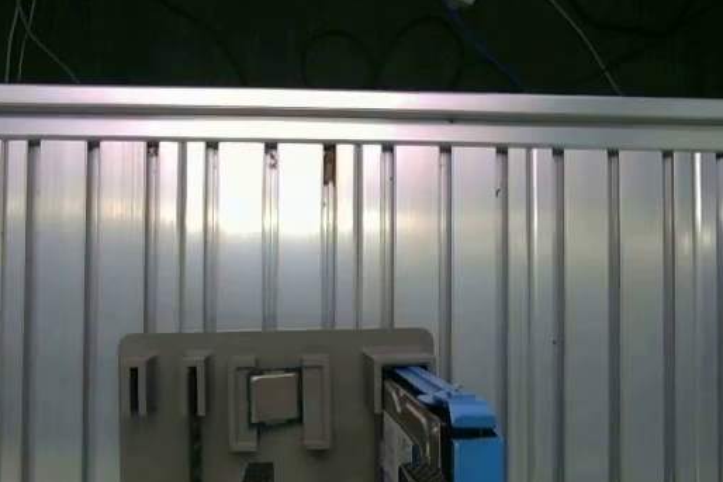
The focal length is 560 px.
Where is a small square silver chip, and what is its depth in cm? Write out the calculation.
Position in the image: (276, 396)
Edges: (274, 373), (274, 423)
Apparent size = 423 − 373 = 50 px
True size ≈ 3.2 cm
Distance from the camera = focal length × true size / apparent size = 560 × 3.2 / 50 = 35.8 cm
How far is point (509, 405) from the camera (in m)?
0.383
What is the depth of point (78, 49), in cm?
120.3
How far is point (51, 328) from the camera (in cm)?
37.1
